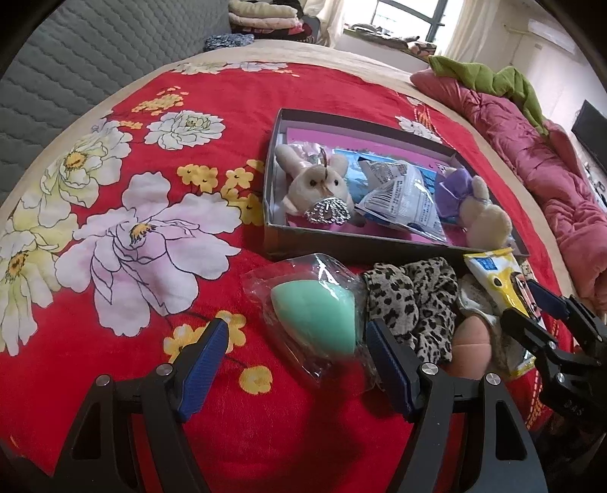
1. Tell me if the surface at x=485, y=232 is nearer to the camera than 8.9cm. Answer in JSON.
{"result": false}
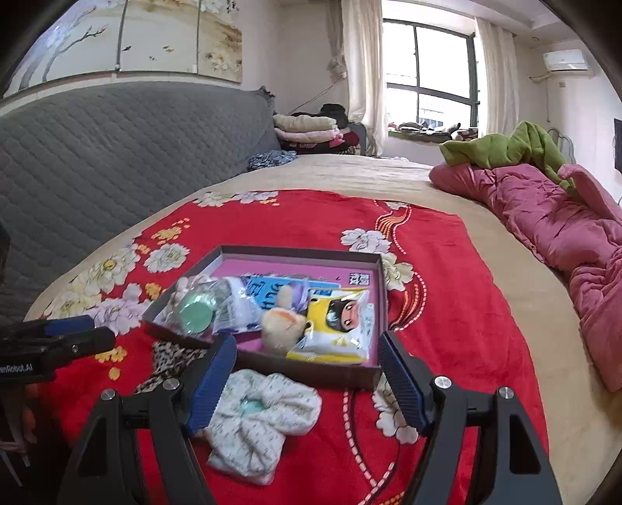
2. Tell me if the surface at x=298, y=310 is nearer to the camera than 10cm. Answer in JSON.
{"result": false}
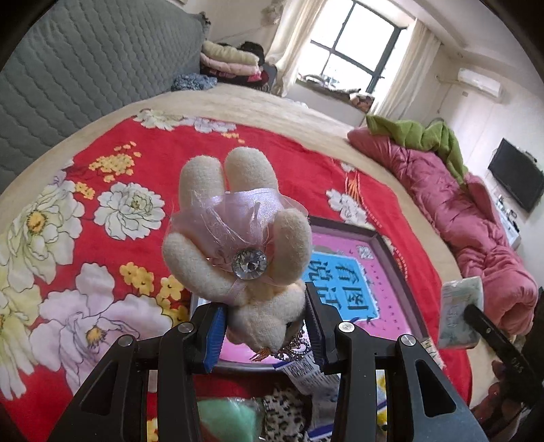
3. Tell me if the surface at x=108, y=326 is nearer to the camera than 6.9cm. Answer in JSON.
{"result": false}
